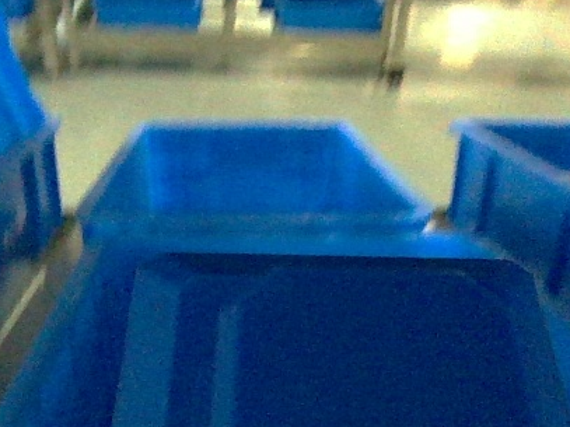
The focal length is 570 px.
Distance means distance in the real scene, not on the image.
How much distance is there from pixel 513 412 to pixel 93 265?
375 mm

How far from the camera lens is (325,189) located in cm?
89.1

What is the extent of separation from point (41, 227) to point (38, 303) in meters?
0.166

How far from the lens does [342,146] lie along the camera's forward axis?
0.838 meters

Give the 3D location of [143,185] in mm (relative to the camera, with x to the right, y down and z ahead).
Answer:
(-207, -40, 825)

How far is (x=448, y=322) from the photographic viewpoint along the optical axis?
0.068 meters

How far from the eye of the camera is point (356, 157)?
0.758 metres

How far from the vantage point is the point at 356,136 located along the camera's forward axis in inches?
31.06

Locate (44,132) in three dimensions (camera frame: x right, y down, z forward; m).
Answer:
(-0.326, -0.110, 0.763)

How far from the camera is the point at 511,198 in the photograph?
73.4cm

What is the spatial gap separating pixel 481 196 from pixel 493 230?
58mm

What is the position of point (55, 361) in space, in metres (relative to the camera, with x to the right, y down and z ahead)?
(-0.124, 0.080, 0.294)

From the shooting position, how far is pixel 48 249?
0.752 m

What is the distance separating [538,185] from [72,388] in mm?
554

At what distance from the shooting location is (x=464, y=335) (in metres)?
0.067

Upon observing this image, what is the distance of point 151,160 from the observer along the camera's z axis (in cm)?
85.9

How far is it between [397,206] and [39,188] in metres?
0.480
